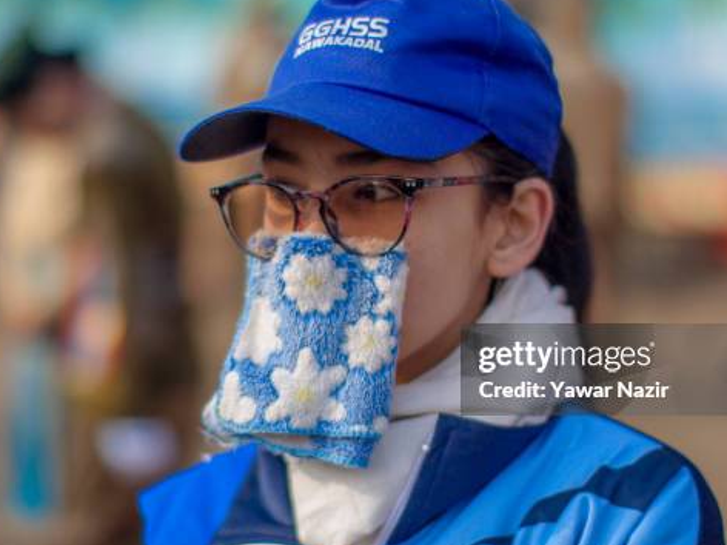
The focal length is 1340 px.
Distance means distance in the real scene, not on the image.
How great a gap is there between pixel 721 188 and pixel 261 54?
17.0 ft

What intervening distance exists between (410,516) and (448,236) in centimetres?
34

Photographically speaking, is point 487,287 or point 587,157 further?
point 587,157

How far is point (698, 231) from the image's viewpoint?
1045 centimetres

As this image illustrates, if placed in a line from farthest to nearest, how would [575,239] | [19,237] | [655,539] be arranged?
1. [19,237]
2. [575,239]
3. [655,539]

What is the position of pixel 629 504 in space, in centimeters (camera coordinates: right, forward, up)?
(29, 147, -25)

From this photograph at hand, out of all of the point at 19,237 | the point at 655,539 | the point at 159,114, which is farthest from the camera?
the point at 159,114

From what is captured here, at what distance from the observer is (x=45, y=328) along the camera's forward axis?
4.56m

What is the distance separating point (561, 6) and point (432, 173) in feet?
14.4

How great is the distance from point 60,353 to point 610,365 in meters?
3.20

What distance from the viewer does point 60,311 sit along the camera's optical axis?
453 cm

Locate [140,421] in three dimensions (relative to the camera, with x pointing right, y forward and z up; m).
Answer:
(-0.73, 4.38, -0.49)

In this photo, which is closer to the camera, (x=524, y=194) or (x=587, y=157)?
(x=524, y=194)

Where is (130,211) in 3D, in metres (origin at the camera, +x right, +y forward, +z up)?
(-0.76, 4.38, 0.20)

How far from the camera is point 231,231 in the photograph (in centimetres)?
171

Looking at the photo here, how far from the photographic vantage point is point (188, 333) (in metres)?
4.53

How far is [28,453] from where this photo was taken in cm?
491

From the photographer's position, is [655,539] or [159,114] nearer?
[655,539]

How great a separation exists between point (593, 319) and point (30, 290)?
2.84m

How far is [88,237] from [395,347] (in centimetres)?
296

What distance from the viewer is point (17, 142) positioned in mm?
4919

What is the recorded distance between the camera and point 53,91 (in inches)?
192

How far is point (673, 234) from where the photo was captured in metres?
10.5
